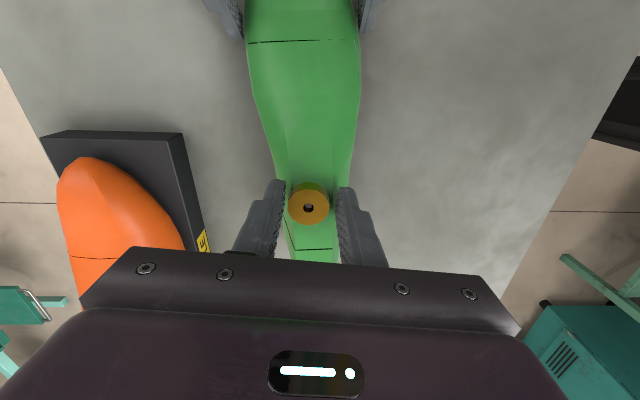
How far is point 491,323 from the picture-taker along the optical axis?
0.215 ft

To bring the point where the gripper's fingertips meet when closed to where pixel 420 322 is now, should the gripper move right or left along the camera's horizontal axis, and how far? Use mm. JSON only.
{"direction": "right", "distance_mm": 32}

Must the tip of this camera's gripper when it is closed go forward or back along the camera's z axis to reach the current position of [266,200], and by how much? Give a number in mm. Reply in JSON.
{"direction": "back", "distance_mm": 34}

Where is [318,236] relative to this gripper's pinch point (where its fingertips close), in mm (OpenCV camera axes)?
(5, 29, 17)

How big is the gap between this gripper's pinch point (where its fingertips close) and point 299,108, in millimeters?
61

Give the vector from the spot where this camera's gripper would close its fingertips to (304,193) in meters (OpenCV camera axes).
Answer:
(-0.003, -0.002, -0.018)

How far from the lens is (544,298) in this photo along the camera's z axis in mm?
1579

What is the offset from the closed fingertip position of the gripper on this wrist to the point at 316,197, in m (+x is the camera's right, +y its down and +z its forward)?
(0.004, 0.001, -0.016)

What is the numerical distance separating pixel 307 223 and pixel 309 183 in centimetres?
2.5

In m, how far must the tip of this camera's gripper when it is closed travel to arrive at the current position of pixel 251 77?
0.10

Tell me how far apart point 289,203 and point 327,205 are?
0.075 ft

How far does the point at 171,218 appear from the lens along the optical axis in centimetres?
25.5

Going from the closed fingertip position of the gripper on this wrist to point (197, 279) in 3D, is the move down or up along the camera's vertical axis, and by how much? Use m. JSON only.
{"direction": "down", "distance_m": 0.023}

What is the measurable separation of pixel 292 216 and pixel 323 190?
0.03 meters

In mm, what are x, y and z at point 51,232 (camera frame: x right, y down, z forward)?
(-1364, 165, 1256)

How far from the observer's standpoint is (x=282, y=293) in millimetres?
65

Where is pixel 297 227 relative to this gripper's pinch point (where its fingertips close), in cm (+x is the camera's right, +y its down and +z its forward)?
(-1.0, 2.2, 1.2)

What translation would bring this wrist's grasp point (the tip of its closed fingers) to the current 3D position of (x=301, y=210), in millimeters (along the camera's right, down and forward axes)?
(-5, 9, -12)

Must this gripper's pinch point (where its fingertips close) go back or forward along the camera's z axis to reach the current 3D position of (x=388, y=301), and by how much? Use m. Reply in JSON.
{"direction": "back", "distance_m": 0.096}

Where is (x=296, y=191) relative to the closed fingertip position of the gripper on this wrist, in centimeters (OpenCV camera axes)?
(-0.8, -0.3, -1.8)
